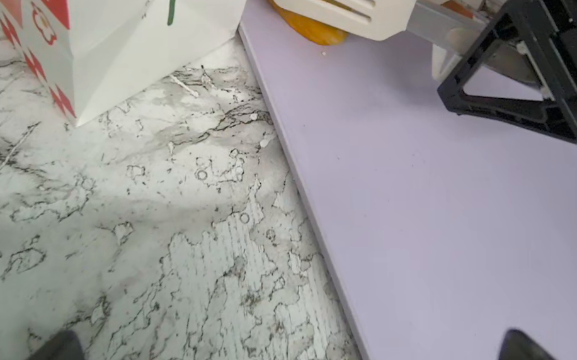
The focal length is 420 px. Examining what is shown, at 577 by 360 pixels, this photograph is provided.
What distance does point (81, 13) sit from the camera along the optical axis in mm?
146

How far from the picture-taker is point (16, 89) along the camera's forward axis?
0.672ft

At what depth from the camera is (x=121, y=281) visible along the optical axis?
195 mm

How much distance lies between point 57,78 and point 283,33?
0.475 feet

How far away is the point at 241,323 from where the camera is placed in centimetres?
20.7

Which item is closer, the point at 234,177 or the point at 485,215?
the point at 234,177

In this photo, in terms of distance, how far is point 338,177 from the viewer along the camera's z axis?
25.3 centimetres

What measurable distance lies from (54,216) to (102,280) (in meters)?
0.035

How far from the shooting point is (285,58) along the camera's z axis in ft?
0.884

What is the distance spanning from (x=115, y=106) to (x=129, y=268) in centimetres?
7.9

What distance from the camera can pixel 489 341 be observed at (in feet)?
0.819

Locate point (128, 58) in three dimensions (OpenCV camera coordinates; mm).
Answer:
(-79, -57, 203)

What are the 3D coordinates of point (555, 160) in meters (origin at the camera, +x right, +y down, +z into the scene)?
(0.205, -0.016, 0.327)

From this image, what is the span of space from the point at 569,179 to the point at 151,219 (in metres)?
0.304

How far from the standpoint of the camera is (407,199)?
265mm

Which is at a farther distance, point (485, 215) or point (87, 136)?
point (485, 215)

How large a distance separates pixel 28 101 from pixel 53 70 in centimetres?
3.3

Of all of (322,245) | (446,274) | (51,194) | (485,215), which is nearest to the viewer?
(51,194)

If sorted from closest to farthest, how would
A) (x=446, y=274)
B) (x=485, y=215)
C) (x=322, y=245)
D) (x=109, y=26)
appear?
(x=109, y=26) → (x=322, y=245) → (x=446, y=274) → (x=485, y=215)

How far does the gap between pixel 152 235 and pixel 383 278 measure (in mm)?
124

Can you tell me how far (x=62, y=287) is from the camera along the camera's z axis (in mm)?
186

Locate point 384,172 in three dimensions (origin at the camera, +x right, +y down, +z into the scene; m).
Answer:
(0.060, -0.006, 0.266)
